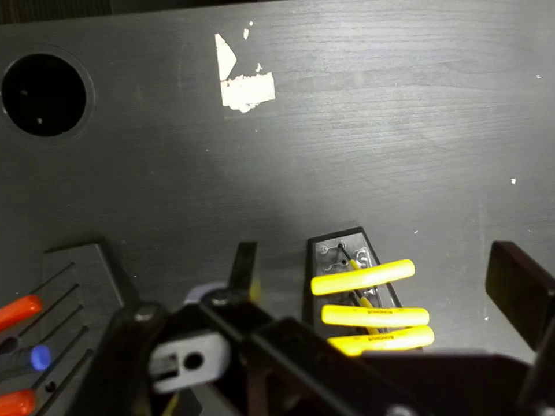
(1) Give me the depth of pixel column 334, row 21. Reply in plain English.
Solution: Its depth is about 39.6 cm.
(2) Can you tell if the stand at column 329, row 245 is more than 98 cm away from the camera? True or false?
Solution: false
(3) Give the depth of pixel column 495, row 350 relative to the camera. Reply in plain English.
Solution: Somewhere near 45.4 cm.
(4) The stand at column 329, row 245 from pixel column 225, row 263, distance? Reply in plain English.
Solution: 10.3 cm or so.
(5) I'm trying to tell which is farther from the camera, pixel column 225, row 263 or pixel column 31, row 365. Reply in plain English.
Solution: I'd go with pixel column 225, row 263.
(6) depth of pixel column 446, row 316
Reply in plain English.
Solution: I'd estimate 44.3 cm.
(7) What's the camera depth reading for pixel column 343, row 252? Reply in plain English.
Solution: It's about 40.9 cm away.
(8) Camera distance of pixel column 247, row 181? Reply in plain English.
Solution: 40.9 cm, roughly.
